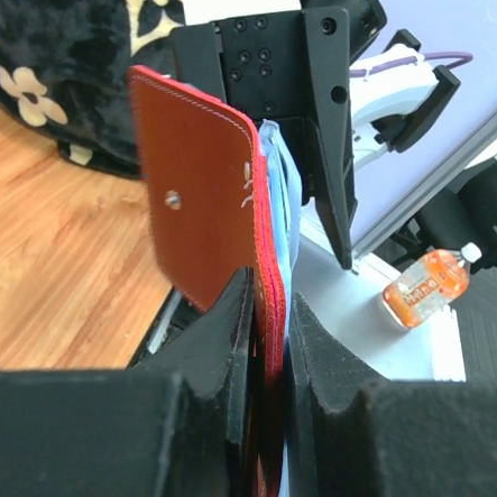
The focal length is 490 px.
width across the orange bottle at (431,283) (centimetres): 9.5
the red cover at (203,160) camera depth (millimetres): 174
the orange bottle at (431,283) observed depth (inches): 34.7
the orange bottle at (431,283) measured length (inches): 8.1
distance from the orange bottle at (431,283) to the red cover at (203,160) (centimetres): 78.2
